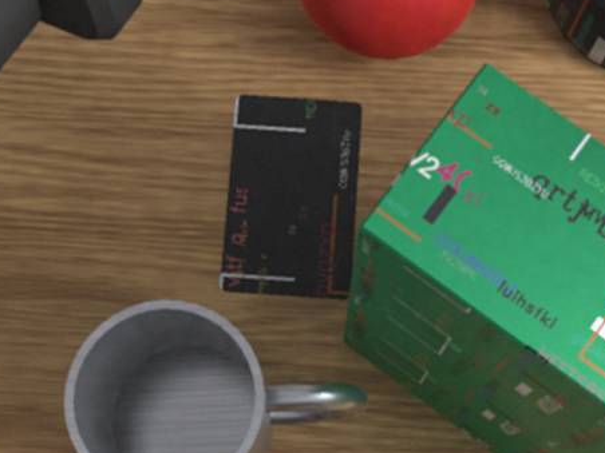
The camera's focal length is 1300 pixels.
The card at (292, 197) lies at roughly 54 centimetres from the camera.
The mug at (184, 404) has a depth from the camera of 52 centimetres.
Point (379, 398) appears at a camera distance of 52 centimetres.
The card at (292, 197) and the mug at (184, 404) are 10 centimetres apart.
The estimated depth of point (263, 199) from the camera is 54 centimetres.
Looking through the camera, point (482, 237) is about 33 centimetres away.
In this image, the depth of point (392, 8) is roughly 50 centimetres.
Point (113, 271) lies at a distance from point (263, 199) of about 7 centimetres.
